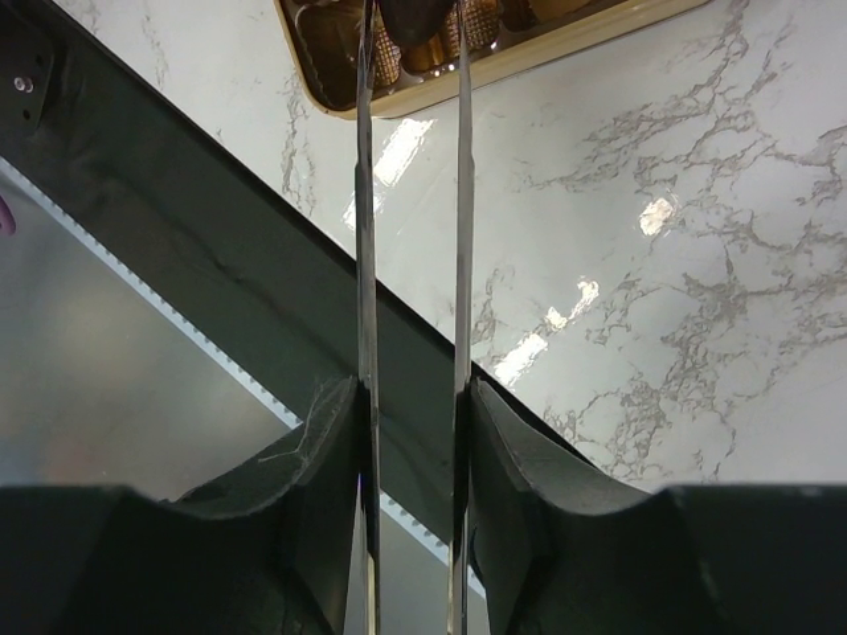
The remaining forward travel before the fingers are even with the part-filled gold tray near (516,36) is 12.2 cm.
Lining my fingers up with the part-filled gold tray takes a sideways move of 3.8 cm to the right.
